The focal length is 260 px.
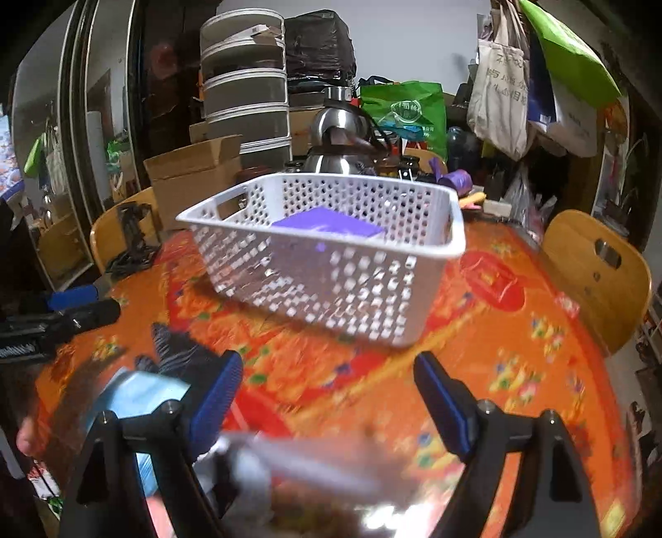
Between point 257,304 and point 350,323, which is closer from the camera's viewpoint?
point 350,323

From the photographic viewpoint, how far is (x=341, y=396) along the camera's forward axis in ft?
0.695

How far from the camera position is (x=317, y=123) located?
1.400ft

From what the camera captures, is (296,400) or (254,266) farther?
(254,266)

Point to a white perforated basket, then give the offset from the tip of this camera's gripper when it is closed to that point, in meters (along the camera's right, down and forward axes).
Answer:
(331, 269), offset (0.002, -0.048, 0.076)

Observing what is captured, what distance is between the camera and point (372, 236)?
29.1 cm

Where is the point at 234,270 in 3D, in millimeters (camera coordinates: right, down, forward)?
(-103, -14, 268)

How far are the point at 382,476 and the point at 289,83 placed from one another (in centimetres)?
119.4

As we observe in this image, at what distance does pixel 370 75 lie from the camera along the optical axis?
101.4cm

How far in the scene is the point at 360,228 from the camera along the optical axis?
306 millimetres

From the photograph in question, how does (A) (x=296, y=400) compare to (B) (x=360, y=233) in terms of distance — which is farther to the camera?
(B) (x=360, y=233)

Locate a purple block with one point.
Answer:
(331,228)

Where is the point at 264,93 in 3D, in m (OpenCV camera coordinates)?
(-0.158, -0.477, 0.493)

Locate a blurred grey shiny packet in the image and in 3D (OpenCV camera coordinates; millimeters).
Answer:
(298, 467), at (-23, 142, 159)

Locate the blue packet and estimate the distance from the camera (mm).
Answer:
(140, 397), 130 mm

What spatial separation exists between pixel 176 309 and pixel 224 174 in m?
0.322

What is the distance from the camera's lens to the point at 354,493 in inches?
5.50

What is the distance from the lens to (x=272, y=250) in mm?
218

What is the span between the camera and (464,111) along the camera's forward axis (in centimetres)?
85.9

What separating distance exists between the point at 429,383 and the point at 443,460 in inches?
4.92

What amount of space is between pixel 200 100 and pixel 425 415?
143.1cm
